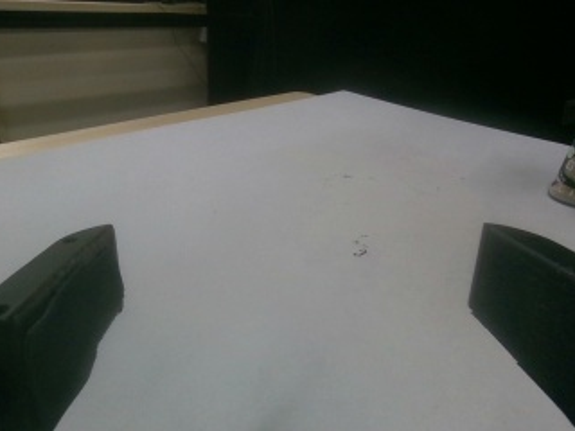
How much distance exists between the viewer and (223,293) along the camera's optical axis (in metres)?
0.223

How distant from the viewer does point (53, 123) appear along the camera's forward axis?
4.528 ft

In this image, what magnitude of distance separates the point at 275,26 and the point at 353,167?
93.1cm

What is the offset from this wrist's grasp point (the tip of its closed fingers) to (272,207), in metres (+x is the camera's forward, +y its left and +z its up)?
(0.206, 0.014, 0.013)

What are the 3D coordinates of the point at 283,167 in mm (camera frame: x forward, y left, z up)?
(393, 5, 48)

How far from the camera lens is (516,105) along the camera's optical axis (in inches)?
26.42

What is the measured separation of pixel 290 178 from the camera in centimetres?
37.2

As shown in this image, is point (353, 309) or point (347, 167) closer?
point (353, 309)

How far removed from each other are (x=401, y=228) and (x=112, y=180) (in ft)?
0.807

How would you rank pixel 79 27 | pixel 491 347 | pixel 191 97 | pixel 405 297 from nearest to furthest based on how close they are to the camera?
pixel 491 347, pixel 405 297, pixel 79 27, pixel 191 97

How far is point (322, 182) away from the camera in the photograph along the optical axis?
0.372 m

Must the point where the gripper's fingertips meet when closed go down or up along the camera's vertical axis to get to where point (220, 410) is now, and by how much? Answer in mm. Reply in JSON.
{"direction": "down", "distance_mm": 75}

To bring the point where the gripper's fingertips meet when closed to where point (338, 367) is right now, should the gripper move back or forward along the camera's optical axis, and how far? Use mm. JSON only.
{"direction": "forward", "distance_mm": 76}

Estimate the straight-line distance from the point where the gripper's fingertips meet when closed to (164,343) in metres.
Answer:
0.111

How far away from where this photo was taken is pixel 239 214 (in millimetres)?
304

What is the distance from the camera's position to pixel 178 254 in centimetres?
25.0

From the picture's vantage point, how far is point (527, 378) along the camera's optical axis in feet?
0.653

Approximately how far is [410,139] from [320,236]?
0.954ft

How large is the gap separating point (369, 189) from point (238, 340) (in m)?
0.221

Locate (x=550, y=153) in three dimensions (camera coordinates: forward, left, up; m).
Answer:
(0.532, -0.341, 0.081)

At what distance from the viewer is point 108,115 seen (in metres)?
1.547

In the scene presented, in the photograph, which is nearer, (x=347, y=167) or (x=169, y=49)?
(x=347, y=167)

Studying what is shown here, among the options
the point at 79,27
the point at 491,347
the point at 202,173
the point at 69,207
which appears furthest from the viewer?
the point at 79,27

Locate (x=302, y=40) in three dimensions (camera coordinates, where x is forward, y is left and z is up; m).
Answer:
(1.074, -0.041, 0.483)

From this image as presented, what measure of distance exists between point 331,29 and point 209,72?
778 millimetres

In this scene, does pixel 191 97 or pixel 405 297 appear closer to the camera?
pixel 405 297

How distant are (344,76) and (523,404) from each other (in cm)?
87.7
